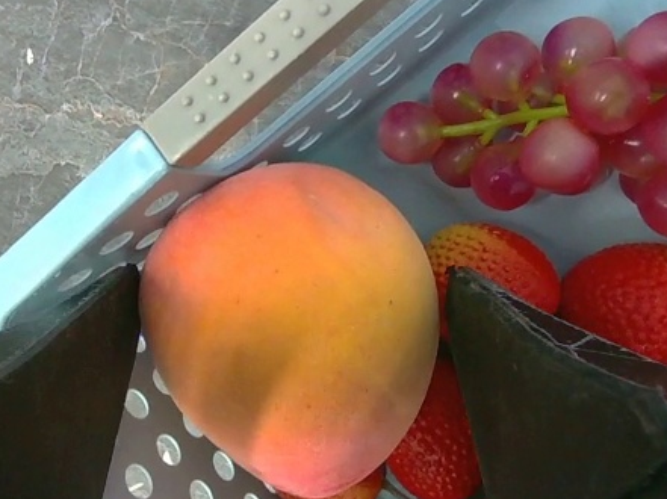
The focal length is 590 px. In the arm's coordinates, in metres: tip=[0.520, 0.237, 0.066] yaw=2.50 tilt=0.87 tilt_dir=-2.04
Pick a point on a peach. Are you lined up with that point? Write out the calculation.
Peach: pixel (288, 303)
Where the gripper would land if lowered straight down: (292, 274)
Gap right in the picture ≈ 0.007 m
Gap up in the picture ≈ 0.000 m
Picture right, in the arm's axes = (cos(yaw), sin(yaw)) = (cos(2.50), sin(2.50)) = (-0.801, 0.598)
Picture up, in the arm's axes = (-sin(yaw), cos(yaw)) = (-0.598, -0.801)
Move = gap right × picture right + gap up × picture up = 0.007 × (-0.801, 0.598) + 0.000 × (-0.598, -0.801) = (-0.006, 0.004) m
Target = tip + move = (0.520, 0.237) + (-0.006, 0.004) = (0.514, 0.241) m
Distance to move = √((-0.006)² + 0.004²) = 0.007 m
Lined up (within 0.02 m)? 0.007 < 0.02, so yes
